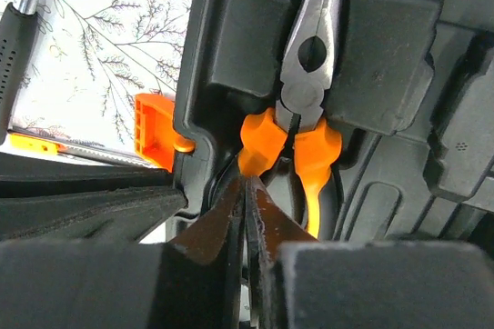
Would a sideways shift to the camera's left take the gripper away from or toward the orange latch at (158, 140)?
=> Toward
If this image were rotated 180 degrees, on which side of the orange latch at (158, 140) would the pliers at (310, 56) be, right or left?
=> Left
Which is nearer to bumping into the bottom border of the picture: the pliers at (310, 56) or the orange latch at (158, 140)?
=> The orange latch
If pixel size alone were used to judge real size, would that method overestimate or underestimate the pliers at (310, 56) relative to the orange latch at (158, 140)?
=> Overestimate
